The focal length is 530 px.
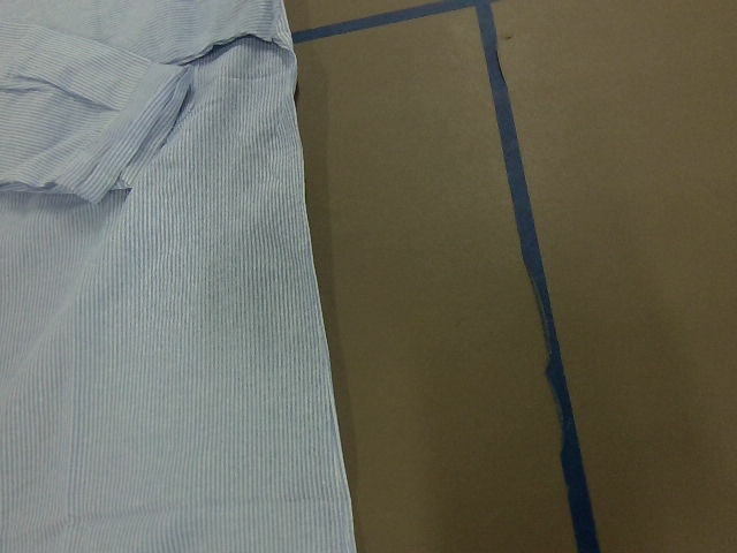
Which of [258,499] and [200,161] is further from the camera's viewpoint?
[200,161]

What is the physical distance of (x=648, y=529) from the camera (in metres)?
0.246

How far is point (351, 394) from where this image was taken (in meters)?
0.291

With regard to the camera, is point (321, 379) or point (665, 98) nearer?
point (321, 379)

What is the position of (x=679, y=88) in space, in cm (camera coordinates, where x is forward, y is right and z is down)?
(31.5, 18.4, -11.1)

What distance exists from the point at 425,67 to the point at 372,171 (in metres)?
0.082

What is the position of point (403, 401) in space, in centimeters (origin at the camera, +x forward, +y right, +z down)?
(28.5, 1.8, 6.8)

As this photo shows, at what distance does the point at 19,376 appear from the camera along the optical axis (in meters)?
0.318

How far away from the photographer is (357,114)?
35.0cm

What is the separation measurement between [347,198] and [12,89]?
278 millimetres

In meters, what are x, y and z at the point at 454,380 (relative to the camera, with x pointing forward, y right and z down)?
(0.283, 0.045, 0.056)

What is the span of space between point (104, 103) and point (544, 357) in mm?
343

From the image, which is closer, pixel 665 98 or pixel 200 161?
pixel 665 98

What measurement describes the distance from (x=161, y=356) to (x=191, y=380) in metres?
0.026

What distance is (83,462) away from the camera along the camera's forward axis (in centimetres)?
30.0

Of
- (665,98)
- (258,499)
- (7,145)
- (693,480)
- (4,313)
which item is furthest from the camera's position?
(7,145)

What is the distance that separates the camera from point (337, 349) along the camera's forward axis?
0.300 metres

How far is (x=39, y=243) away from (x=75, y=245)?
0.024 meters

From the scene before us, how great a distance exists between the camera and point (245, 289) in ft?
1.043

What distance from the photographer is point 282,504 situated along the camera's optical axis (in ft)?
0.906

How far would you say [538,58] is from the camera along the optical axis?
33.9 cm

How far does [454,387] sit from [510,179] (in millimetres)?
127

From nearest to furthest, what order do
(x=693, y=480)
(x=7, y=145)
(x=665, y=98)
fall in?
(x=693, y=480)
(x=665, y=98)
(x=7, y=145)
